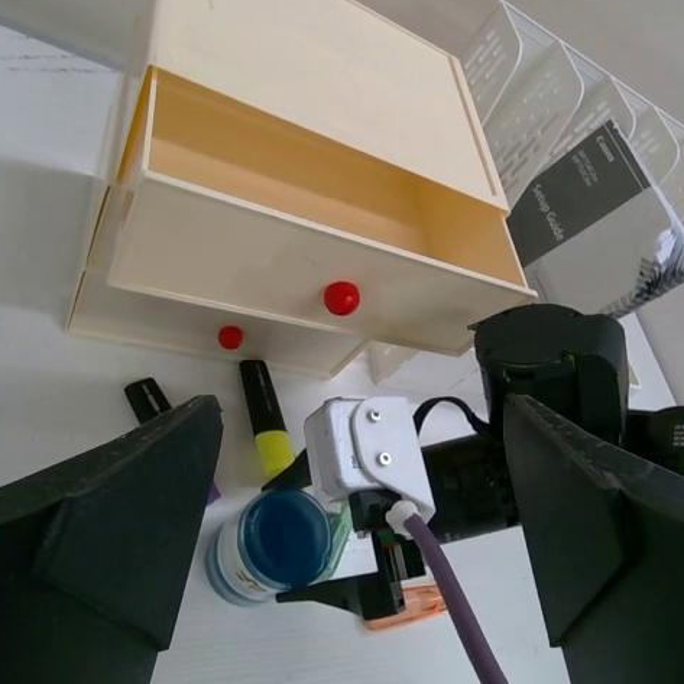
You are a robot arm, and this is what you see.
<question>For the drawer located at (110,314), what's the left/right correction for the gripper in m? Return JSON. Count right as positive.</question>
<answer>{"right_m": -0.188}</answer>
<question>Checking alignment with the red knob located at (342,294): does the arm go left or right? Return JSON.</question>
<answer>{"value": "left"}</answer>
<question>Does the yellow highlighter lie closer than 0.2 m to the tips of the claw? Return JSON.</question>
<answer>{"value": false}</answer>
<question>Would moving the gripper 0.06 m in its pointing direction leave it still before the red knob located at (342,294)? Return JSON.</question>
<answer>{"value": true}</answer>
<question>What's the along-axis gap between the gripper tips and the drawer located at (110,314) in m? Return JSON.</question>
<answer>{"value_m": 0.192}</answer>
